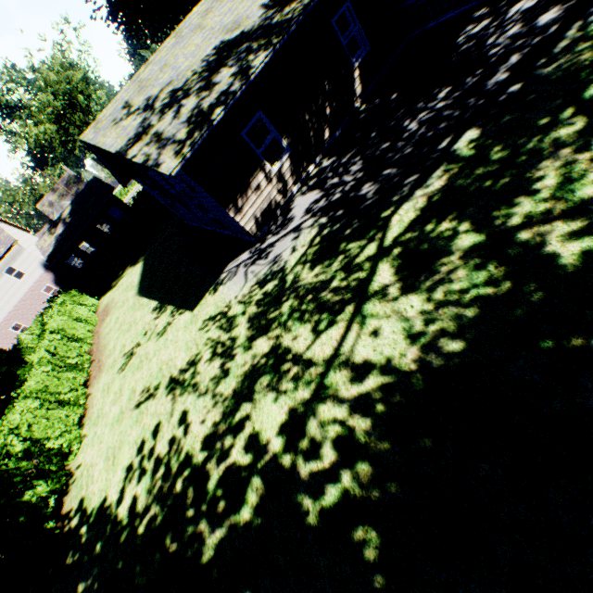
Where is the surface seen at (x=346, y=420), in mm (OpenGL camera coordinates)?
(822, -2013, -4824)

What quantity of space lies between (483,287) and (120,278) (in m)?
23.9

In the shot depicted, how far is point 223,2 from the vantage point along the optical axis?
10812 millimetres

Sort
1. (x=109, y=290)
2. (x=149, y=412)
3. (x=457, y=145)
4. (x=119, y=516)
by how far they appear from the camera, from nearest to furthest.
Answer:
(x=457, y=145) → (x=119, y=516) → (x=149, y=412) → (x=109, y=290)

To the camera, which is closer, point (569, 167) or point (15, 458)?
point (569, 167)

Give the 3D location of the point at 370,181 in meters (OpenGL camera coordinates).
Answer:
(2.03, 3.17, -8.16)

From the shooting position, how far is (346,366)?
212 inches

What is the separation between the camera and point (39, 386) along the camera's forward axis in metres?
11.4

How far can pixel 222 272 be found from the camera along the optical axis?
1106cm

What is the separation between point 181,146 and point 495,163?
7124mm

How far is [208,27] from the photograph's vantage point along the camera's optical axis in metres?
10.4

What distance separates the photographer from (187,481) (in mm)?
6363

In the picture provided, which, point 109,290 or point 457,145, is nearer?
point 457,145

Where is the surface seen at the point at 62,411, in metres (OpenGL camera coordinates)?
(-8.64, -4.26, -10.95)

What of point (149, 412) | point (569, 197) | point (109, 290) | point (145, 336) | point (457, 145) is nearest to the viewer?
point (569, 197)

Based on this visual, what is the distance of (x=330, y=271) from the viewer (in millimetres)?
7129

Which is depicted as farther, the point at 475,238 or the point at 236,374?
the point at 236,374

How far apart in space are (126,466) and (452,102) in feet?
42.9

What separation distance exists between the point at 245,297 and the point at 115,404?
21.6 feet

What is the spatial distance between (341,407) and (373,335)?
1.37m

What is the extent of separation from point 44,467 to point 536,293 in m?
14.4

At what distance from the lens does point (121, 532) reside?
6.82 meters

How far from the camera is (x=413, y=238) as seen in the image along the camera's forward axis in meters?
6.03
